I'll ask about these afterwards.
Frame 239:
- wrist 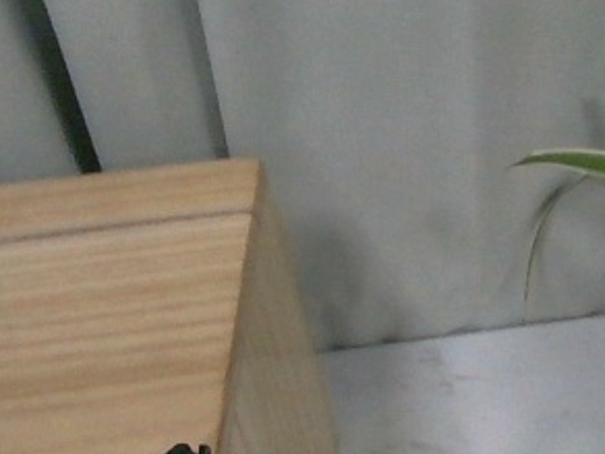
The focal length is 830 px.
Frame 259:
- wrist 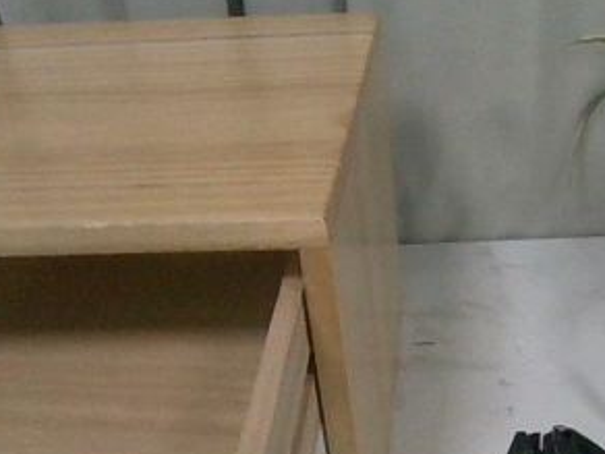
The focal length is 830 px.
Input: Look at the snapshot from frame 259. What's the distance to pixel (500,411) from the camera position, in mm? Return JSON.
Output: {"estimate_mm": 489}
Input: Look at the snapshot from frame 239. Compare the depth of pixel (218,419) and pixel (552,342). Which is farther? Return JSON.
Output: {"estimate": "pixel (552,342)"}
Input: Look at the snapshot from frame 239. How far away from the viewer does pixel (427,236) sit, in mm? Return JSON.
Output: {"estimate_mm": 488}
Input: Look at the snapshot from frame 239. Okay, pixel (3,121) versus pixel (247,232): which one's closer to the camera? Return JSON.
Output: {"estimate": "pixel (247,232)"}
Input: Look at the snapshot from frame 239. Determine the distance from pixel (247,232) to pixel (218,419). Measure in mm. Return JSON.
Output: {"estimate_mm": 95}
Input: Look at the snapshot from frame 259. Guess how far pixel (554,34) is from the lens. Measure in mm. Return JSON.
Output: {"estimate_mm": 549}
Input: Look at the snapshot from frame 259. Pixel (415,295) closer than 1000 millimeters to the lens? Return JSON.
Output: {"estimate": true}
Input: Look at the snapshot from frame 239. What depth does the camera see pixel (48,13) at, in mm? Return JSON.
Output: {"estimate_mm": 388}
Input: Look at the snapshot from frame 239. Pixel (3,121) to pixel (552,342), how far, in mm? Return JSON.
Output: {"estimate_mm": 353}
